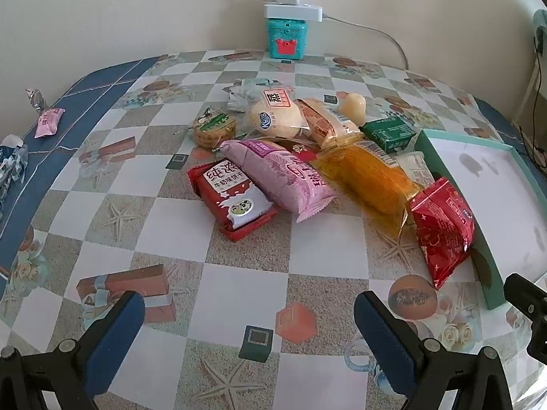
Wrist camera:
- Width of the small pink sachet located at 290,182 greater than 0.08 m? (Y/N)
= N
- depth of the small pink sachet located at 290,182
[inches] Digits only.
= 7.1
